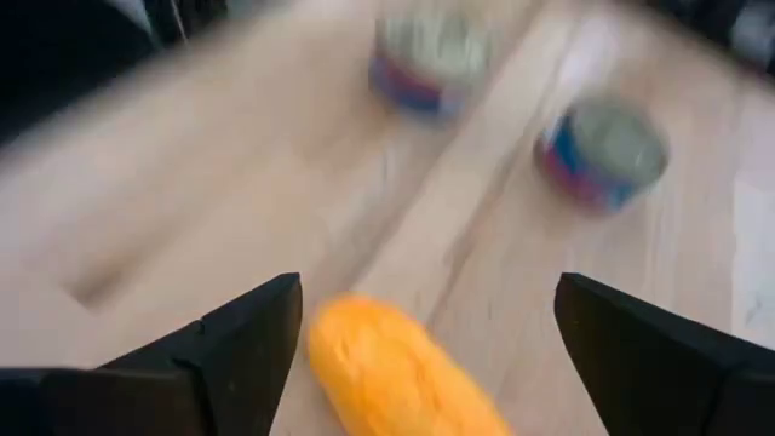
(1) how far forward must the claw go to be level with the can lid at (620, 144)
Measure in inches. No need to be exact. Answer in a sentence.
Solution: Projected onto the approach axis, the distance from the fingertips to the can lid at (620, 144) comes to 7in.
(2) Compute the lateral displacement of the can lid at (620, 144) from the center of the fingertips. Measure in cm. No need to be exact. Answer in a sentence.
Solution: The sideways correction needed to align the end effector with the can lid at (620, 144) is 15cm right.
